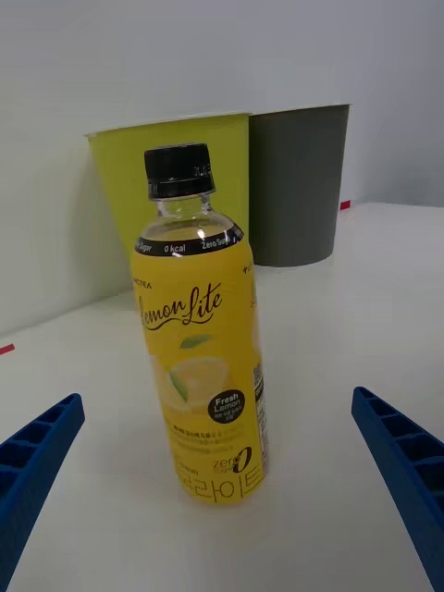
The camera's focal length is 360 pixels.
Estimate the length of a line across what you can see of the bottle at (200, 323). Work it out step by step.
Real span ≈ 5.8 cm
Opposite edges: (144, 329), (256, 319)
Span in pixels = √((256 - 144)² + (329 - 319)²) = 112 px
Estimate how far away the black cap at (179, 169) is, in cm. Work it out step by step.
Real span ≈ 2.9 cm
Opposite edges: (147, 175), (210, 165)
Span in pixels = √((210 - 147)² + (175 - 165)²) = 64 px
Depth = focal length × real span / span in pixels = 360 × 2.9 / 64 = 16.3 cm
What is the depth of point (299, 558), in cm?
18.9
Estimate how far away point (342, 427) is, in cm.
26.7
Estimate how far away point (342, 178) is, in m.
0.851
